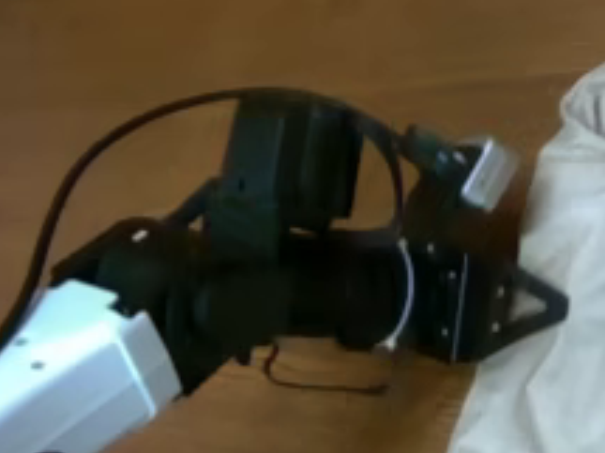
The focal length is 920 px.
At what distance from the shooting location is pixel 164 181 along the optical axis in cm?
86.2

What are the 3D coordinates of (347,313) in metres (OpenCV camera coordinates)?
(0.026, 0.047, 0.503)

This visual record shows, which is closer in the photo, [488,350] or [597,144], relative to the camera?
[488,350]

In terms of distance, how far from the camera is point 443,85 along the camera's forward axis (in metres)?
0.698

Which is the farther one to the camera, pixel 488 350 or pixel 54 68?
pixel 54 68

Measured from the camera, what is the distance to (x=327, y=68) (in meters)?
0.781

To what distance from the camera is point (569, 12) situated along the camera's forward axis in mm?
646

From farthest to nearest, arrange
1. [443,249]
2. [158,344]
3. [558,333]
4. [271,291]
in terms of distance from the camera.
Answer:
[558,333] → [443,249] → [271,291] → [158,344]

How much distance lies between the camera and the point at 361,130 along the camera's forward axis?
482 millimetres

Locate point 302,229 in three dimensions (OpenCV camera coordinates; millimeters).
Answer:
(2, 1, 483)

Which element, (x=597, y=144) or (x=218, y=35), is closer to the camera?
(x=597, y=144)

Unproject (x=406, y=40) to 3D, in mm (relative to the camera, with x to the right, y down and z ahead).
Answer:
(84, -150, 736)

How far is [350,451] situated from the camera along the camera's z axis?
657mm

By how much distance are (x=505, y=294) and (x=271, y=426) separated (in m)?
0.243

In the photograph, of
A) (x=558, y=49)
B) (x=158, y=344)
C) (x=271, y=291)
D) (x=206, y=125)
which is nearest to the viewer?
(x=158, y=344)

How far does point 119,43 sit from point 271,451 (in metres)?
0.465

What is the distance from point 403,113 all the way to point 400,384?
210 mm

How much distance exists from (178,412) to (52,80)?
1.370 ft

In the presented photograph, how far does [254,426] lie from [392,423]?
12.1 cm

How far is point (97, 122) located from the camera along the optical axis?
0.946 m

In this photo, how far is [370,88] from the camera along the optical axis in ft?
2.445

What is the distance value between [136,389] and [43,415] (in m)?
0.042

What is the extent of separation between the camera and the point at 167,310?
436 mm
